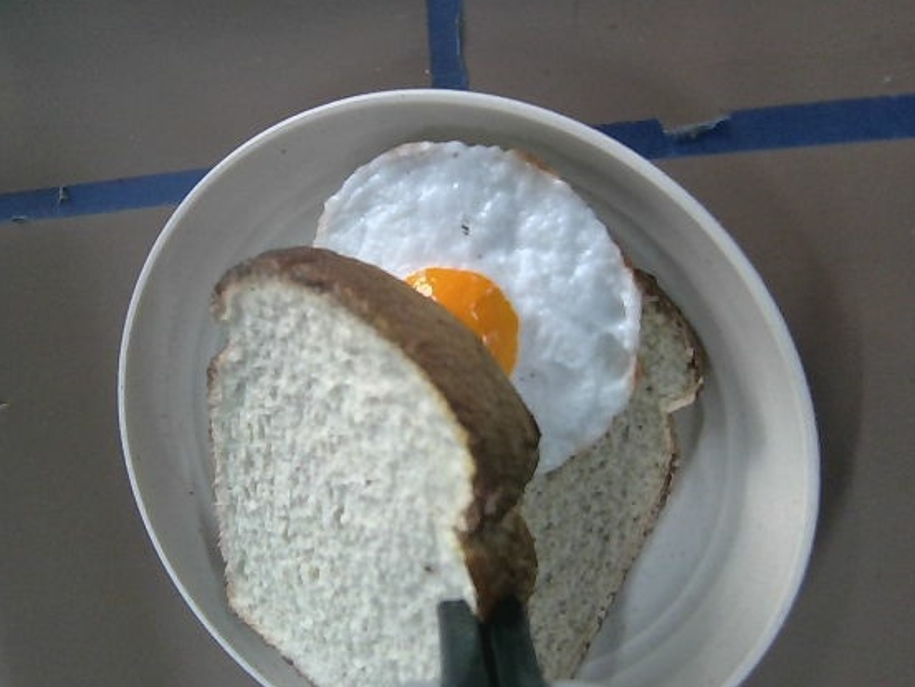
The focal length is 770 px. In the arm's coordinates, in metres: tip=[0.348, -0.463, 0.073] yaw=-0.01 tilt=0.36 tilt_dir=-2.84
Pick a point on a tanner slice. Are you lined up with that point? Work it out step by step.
Tanner slice: pixel (617, 505)
Going straight down, the gripper lands at: (537, 534)
Offset right in the picture ≈ 0.022 m
Offset up in the picture ≈ 0.012 m
Picture right, in the arm's axes = (cos(yaw), sin(yaw)) = (cos(-0.01), sin(-0.01)) = (1.000, -0.010)
Picture up, in the arm's axes = (-sin(yaw), cos(yaw)) = (0.010, 1.000)
Move = offset right × picture right + offset up × picture up = 0.022 × (1.000, -0.010) + 0.012 × (0.010, 1.000) = (0.022, 0.012) m
Goal = tip + move = (0.348, -0.463) + (0.022, 0.012) = (0.370, -0.451) m
Distance to move = √(0.022² + 0.012²) = 0.025 m
Lined up (within 0.02 m)? 0.025 ≥ 0.02, so no
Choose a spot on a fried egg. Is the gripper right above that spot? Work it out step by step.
Fried egg: pixel (502, 298)
Going straight down, the gripper lands at: (537, 534)
Offset right in the picture ≈ -0.007 m
Offset up in the picture ≈ 0.068 m
Picture right, in the arm's axes = (cos(yaw), sin(yaw)) = (cos(-0.01), sin(-0.01)) = (1.000, -0.010)
Picture up, in the arm's axes = (-sin(yaw), cos(yaw)) = (0.010, 1.000)
Move = offset right × picture right + offset up × picture up = -0.007 × (1.000, -0.010) + 0.068 × (0.010, 1.000) = (-0.006, 0.068) m
Goal = tip + move = (0.348, -0.463) + (-0.006, 0.068) = (0.342, -0.395) m
Distance to move = √((-0.006)² + 0.068²) = 0.068 m
Lined up (within 0.02 m)? 0.068 ≥ 0.02, so no
